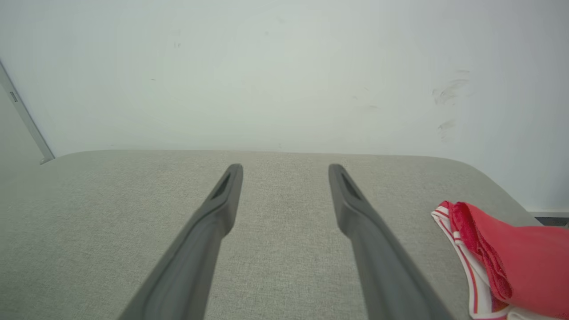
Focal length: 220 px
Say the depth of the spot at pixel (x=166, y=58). Estimated at 62.3 cm.
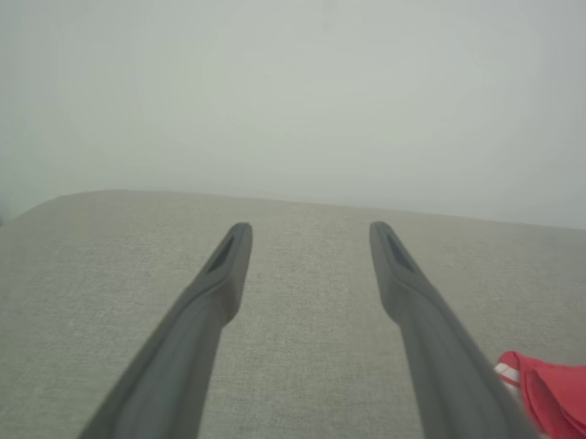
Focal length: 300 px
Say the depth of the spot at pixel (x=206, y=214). Estimated at 42.2 cm.
